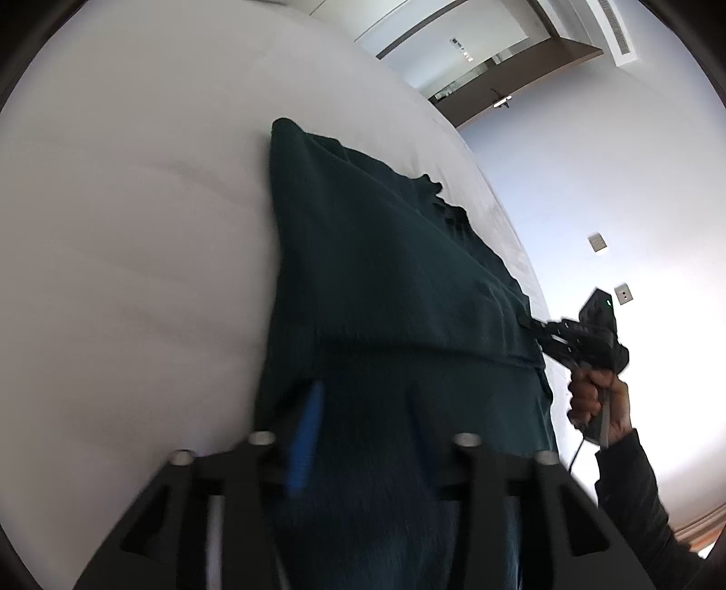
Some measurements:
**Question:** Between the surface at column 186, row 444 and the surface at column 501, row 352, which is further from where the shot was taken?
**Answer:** The surface at column 501, row 352

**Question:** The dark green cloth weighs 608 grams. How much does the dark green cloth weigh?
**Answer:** The dark green cloth weighs 608 grams.

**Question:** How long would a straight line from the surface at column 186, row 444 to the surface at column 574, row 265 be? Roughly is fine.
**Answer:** 139 cm

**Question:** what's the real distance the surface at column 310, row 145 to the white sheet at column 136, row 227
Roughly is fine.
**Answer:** 11 cm

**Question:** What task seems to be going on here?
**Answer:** Folding or spreading cloth

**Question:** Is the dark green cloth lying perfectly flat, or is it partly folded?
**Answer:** Partly folded

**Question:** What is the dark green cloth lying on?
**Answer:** The dark green cloth is lying on a white, sheet-like surface.

